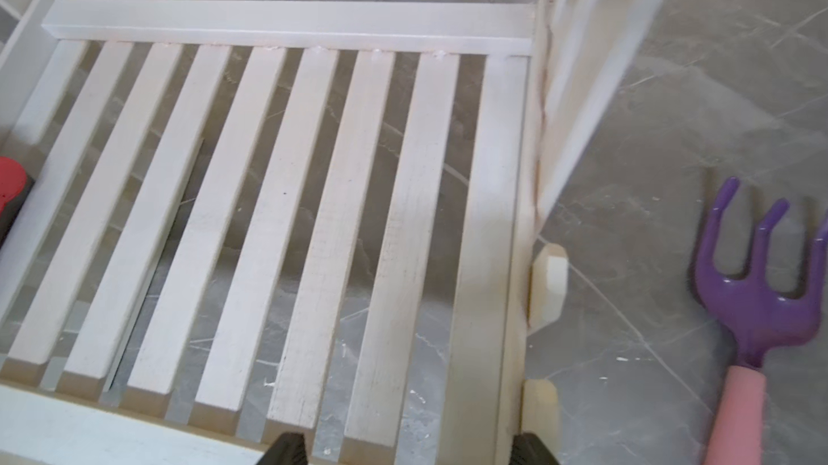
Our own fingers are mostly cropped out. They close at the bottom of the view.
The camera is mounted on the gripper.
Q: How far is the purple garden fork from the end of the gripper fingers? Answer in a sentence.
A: The straight-line distance between the gripper tips and the purple garden fork is 273 millimeters.
